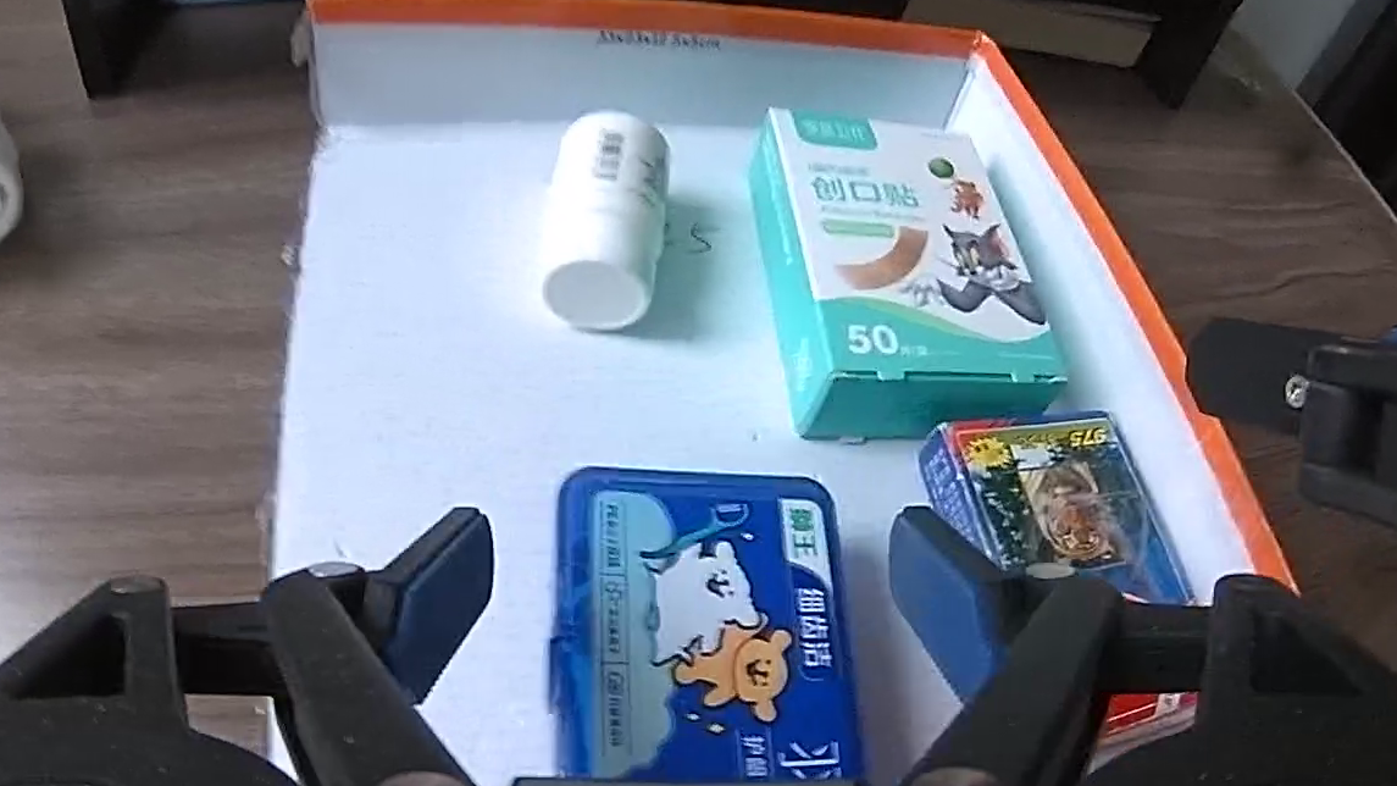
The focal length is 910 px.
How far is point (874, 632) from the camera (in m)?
0.201
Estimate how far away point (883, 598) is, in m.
0.207
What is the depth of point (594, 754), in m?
0.144
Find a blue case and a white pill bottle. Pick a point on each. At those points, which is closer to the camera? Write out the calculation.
Blue case: at (699, 659), depth: about 15.9 cm
White pill bottle: at (605, 219), depth: about 22.6 cm
Depths: 15.9 < 22.6
Closer to the camera: blue case
